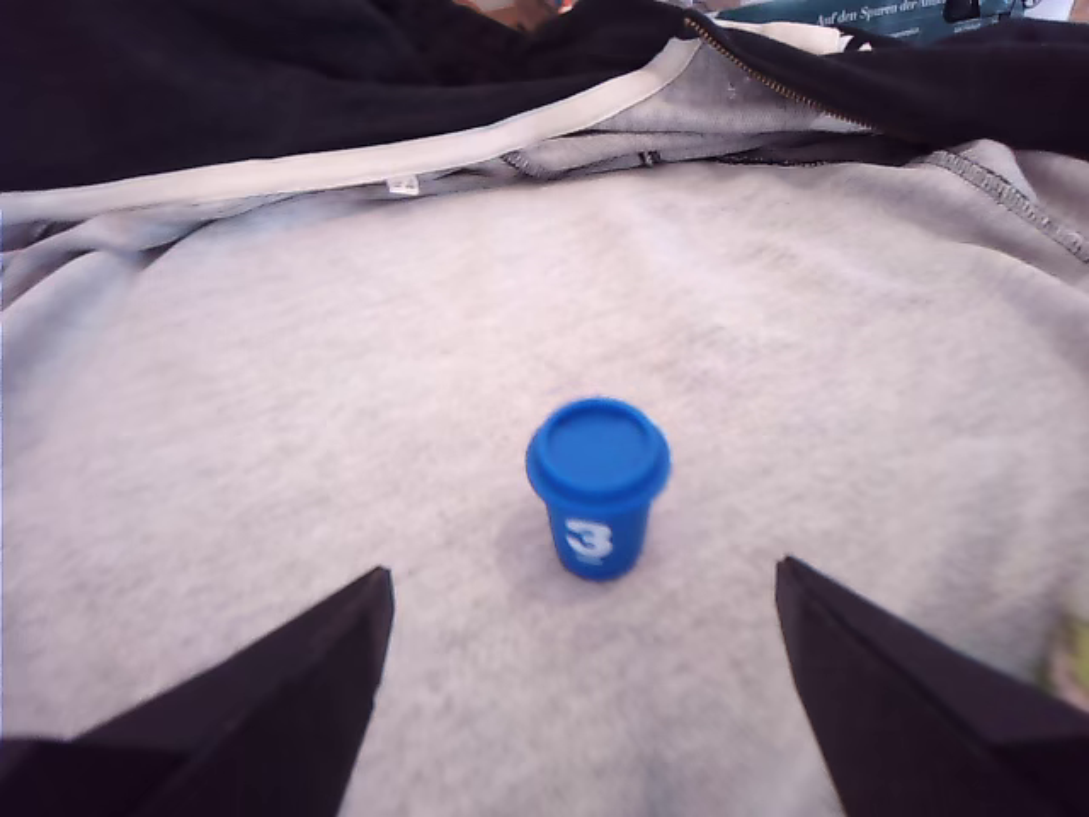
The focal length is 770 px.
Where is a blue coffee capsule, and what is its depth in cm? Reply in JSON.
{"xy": [598, 484], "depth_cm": 17.5}
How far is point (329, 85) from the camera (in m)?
0.349
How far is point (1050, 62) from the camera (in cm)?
32.2
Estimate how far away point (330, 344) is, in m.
0.283
